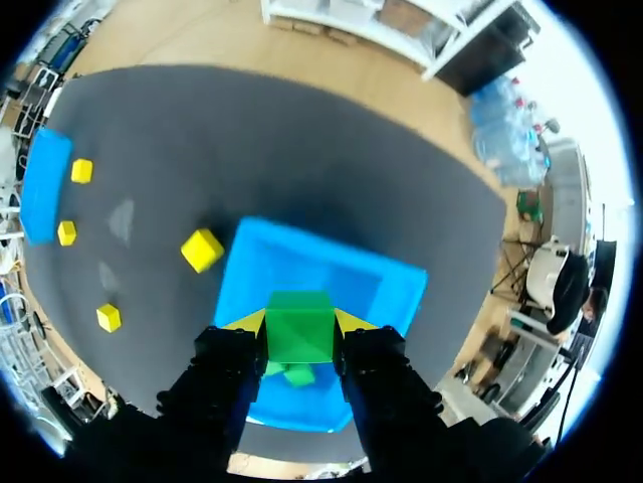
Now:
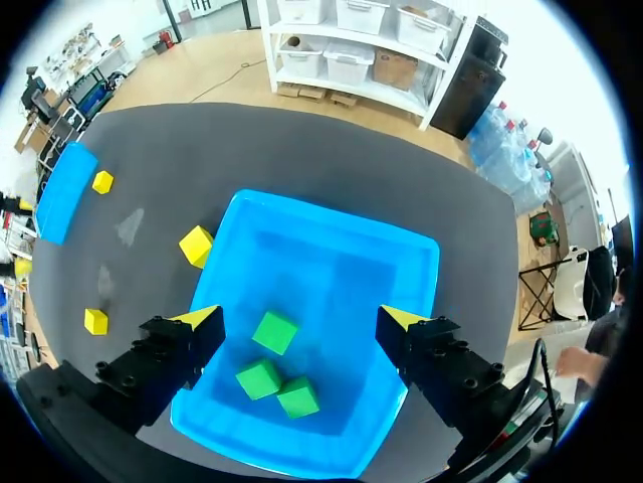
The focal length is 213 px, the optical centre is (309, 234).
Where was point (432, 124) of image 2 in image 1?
[436, 76]
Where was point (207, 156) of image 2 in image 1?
[195, 138]
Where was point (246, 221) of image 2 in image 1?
[250, 238]
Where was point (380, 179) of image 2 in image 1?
[383, 178]
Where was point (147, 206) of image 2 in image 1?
[135, 198]
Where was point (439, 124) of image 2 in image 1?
[443, 77]
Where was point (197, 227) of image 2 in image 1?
[197, 233]
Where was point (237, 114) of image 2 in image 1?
[227, 82]
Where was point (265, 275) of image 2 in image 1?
[268, 275]
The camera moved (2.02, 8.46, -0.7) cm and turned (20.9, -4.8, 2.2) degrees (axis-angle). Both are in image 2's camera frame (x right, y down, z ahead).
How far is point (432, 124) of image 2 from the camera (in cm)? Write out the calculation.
In image 1: (436, 76)
Lens distortion: too large to triangulate
Depth: about 115.4 cm
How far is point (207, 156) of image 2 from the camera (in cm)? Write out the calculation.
In image 1: (195, 138)
Lens distortion: too large to triangulate
Depth: about 26.3 cm
